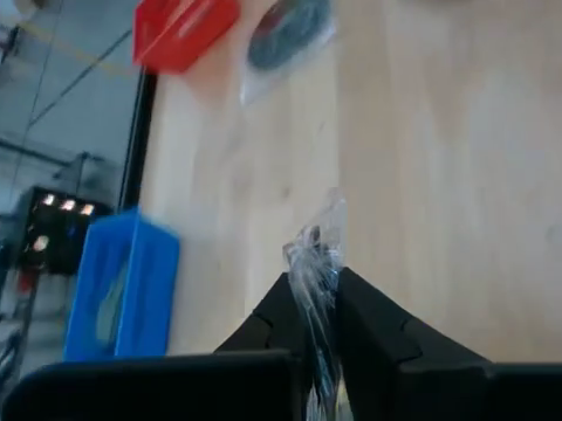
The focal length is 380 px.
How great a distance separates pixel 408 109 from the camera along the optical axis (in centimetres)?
26.0

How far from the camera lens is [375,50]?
29.2 centimetres

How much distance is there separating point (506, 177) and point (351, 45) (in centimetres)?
17.0

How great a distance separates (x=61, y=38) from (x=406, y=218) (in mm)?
5234

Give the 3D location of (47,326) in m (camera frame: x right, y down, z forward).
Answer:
(-1.638, 0.817, 2.647)

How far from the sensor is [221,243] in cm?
35.5

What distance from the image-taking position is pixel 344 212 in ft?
0.882

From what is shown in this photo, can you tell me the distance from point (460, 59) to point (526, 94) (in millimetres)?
51

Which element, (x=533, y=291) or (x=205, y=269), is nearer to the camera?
(x=533, y=291)

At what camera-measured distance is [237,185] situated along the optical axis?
36.3 centimetres

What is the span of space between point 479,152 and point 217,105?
28.8 cm

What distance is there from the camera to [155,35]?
0.515 meters

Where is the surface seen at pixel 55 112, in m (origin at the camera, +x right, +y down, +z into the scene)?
(-2.281, -0.990, 3.846)

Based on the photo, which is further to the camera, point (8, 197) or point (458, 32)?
point (8, 197)

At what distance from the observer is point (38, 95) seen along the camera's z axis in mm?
4082

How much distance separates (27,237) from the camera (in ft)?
7.680

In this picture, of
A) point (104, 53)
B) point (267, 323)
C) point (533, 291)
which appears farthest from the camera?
point (104, 53)
